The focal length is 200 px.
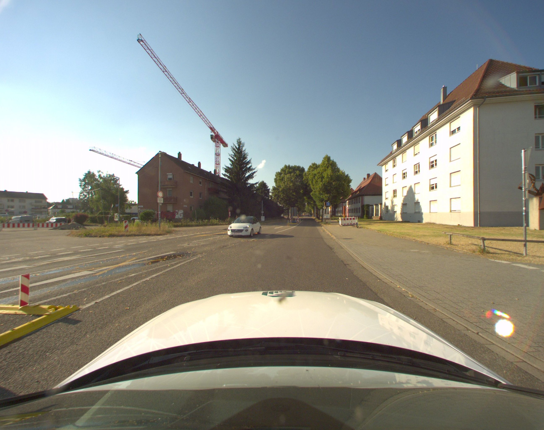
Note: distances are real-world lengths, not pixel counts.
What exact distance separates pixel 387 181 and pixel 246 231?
36.2m

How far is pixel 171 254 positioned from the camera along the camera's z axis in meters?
8.12

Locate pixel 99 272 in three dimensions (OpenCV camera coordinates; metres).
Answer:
(-4.76, 1.57, 5.51)

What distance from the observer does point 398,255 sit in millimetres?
7731

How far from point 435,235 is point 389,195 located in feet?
93.9

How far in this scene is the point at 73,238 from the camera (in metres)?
15.9

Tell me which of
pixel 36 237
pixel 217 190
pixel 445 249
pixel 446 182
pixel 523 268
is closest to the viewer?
pixel 523 268

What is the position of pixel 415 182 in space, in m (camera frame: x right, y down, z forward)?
(20.06, -4.37, 29.16)

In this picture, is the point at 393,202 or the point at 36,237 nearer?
the point at 36,237

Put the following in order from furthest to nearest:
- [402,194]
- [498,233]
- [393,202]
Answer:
1. [393,202]
2. [402,194]
3. [498,233]

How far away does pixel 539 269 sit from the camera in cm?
550

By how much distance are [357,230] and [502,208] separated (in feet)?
42.6

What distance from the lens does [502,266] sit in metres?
5.88

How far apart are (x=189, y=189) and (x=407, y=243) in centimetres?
3650

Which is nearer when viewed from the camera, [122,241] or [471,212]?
[122,241]

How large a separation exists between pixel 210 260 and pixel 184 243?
18.5ft

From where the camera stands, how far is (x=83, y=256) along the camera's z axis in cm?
791

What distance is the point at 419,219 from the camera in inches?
1116

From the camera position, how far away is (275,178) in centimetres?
6814

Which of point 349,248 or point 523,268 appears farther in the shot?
point 349,248

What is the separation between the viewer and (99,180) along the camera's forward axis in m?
50.8

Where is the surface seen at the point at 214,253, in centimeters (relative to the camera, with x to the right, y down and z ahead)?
(-251, 158, 831)

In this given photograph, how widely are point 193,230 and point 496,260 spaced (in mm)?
20143
